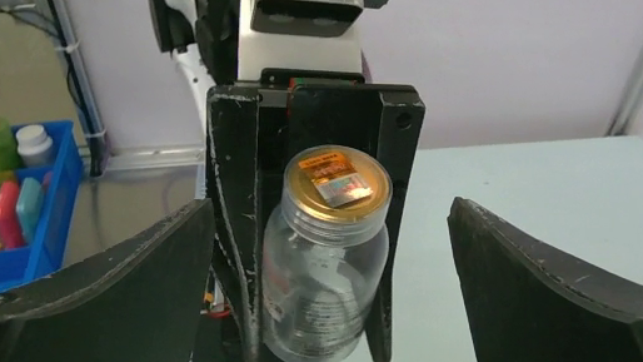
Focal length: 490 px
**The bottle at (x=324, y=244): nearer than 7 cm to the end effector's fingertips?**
yes

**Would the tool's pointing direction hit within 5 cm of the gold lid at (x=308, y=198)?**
yes

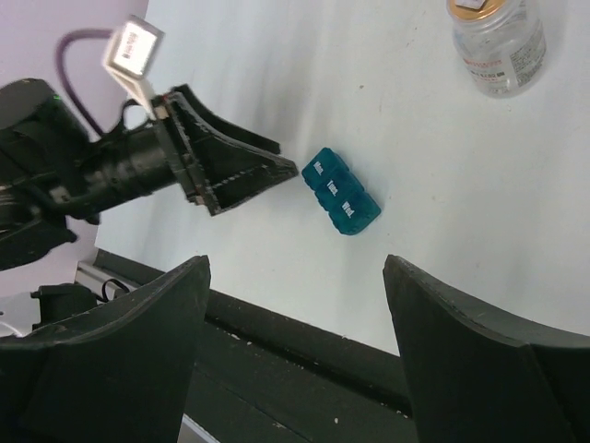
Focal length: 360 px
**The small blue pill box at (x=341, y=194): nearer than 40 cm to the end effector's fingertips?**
yes

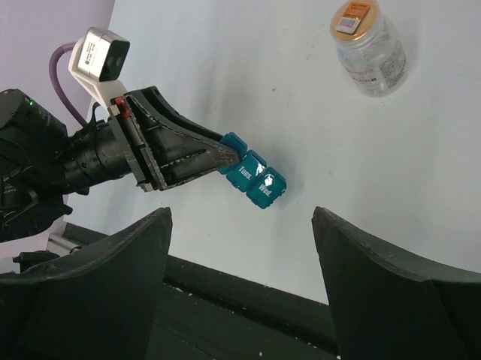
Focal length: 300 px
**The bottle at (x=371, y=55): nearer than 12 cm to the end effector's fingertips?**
no

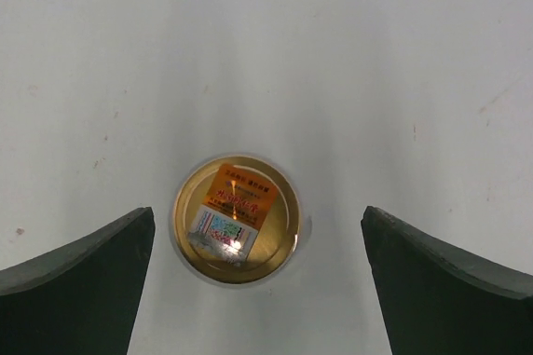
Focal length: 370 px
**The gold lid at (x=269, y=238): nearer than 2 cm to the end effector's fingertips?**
no

